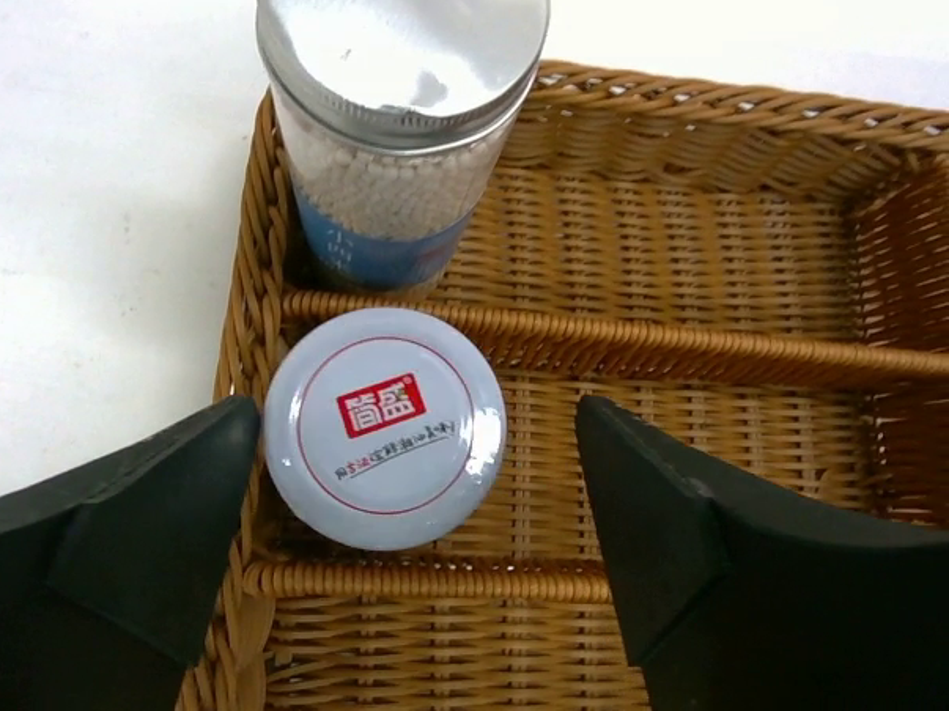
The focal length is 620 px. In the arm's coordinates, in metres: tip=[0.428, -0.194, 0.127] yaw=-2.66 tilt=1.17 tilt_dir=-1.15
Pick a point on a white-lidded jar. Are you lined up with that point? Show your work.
White-lidded jar: at (386, 428)
Where the gripper would land if lowered vertically: (411, 414)
Offset right in the image ~ -0.006 m
Offset up in the image ~ -0.003 m
Image right, in the arm's axes = (cos(yaw), sin(yaw)) = (cos(-2.66), sin(-2.66)) = (-0.886, -0.463)
Image up, in the arm's axes = (-sin(yaw), cos(yaw)) = (0.463, -0.886)
Move = offset right * image right + offset up * image up = -0.006 * (-0.886, -0.463) + (-0.003) * (0.463, -0.886) = (0.004, 0.005) m
Target = tip + move = (0.428, -0.194) + (0.004, 0.005) = (0.432, -0.189) m
Distance to move = sqrt(0.004**2 + 0.005**2) = 0.006 m
Lined up (within 0.02 m)? 0.006 < 0.02, so yes
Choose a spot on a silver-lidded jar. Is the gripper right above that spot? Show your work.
Silver-lidded jar: at (400, 98)
Where the gripper would land if lowered vertically: (411, 414)
Offset right in the image ~ -0.009 m
Offset up in the image ~ 0.052 m
Image right, in the arm's axes = (cos(yaw), sin(yaw)) = (cos(-2.66), sin(-2.66)) = (-0.886, -0.463)
Image up, in the arm's axes = (-sin(yaw), cos(yaw)) = (0.463, -0.886)
Move = offset right * image right + offset up * image up = -0.009 * (-0.886, -0.463) + 0.052 * (0.463, -0.886) = (0.032, -0.042) m
Target = tip + move = (0.428, -0.194) + (0.032, -0.042) = (0.460, -0.236) m
Distance to move = sqrt(0.032**2 + (-0.042)**2) = 0.053 m
Lined up (within 0.02 m)? 0.053 >= 0.02, so no
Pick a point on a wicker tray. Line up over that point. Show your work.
Wicker tray: at (699, 335)
Where the gripper would land if lowered vertically: (411, 414)
Offset right in the image ~ 0.106 m
Offset up in the image ~ 0.037 m
Image right, in the arm's axes = (cos(yaw), sin(yaw)) = (cos(-2.66), sin(-2.66)) = (-0.886, -0.463)
Image up, in the arm's axes = (-sin(yaw), cos(yaw)) = (0.463, -0.886)
Move = offset right * image right + offset up * image up = 0.106 * (-0.886, -0.463) + 0.037 * (0.463, -0.886) = (-0.077, -0.082) m
Target = tip + move = (0.428, -0.194) + (-0.077, -0.082) = (0.351, -0.276) m
Distance to move = sqrt((-0.077)**2 + (-0.082)**2) = 0.112 m
Lined up to begin with (within 0.02 m)? 0.112 >= 0.02, so no
